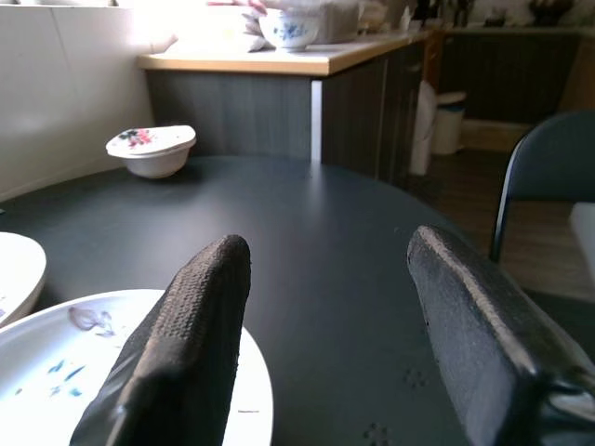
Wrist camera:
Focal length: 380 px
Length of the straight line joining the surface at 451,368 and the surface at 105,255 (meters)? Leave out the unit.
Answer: 0.412
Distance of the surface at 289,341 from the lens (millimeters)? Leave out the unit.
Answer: 289
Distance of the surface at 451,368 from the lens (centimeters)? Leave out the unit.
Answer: 7.5
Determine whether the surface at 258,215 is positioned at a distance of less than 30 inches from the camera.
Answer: yes
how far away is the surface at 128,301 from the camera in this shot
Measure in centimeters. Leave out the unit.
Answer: 27.6
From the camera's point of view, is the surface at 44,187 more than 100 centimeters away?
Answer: no
